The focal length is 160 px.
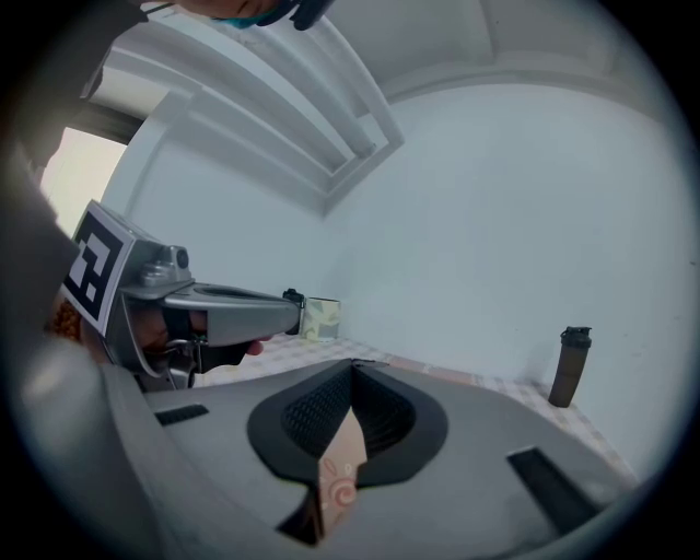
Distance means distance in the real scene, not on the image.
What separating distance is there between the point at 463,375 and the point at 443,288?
0.326m

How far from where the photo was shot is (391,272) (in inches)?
28.26

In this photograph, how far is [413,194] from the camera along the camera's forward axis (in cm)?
70.3

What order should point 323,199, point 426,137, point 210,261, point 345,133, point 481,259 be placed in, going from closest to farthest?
point 481,259, point 210,261, point 426,137, point 345,133, point 323,199

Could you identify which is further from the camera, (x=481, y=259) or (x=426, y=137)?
(x=426, y=137)

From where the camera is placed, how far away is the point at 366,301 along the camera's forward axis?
767mm

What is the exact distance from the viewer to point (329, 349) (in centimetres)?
63.0

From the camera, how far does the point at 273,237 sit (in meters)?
0.800

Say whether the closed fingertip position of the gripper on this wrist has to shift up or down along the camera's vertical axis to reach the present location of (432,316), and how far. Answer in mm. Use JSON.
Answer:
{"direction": "down", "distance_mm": 98}

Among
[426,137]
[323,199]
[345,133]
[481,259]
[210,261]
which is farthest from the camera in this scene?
[323,199]

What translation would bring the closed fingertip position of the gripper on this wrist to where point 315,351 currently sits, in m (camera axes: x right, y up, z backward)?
(-0.129, -0.229, -0.482)

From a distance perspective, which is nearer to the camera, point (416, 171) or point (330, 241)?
point (416, 171)

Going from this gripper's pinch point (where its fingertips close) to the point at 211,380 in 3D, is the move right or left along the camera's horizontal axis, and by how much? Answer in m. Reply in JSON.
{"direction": "left", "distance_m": 0.310}

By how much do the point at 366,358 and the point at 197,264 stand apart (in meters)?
0.788

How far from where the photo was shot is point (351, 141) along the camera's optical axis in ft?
2.706

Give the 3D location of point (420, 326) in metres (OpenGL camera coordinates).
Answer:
(0.273, -0.194, -0.609)

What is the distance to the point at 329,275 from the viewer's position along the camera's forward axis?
93.1 cm

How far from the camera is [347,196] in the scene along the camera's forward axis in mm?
947

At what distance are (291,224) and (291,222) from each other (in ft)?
0.042

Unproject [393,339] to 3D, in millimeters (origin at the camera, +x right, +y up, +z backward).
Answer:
(178, -264, -665)

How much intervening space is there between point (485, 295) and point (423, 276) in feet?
0.792

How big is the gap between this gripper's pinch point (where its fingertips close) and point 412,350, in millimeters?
613

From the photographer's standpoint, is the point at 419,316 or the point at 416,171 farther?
the point at 416,171

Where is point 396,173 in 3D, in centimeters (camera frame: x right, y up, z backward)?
(23.8, 55.0, -77.2)

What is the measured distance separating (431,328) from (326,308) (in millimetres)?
445

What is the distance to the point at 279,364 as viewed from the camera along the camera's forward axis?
435mm

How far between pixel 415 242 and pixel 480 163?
18.95 inches
